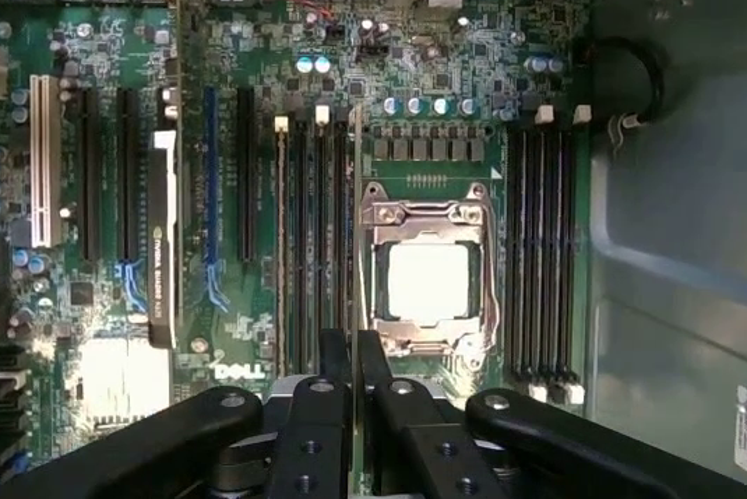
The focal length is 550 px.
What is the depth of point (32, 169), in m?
0.270
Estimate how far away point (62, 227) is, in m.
0.286
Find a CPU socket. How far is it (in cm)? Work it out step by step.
Pixel: (430, 255)
Opposite edges: (427, 201), (433, 353)
Apparent size = √((433 - 427)² + (353 - 201)²) = 152 px
Actual size ≈ 8.2 cm
Distance from the camera = focal length × actual size / apparent size = 550 × 8.2 / 152 = 29.7 cm
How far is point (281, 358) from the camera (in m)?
0.291
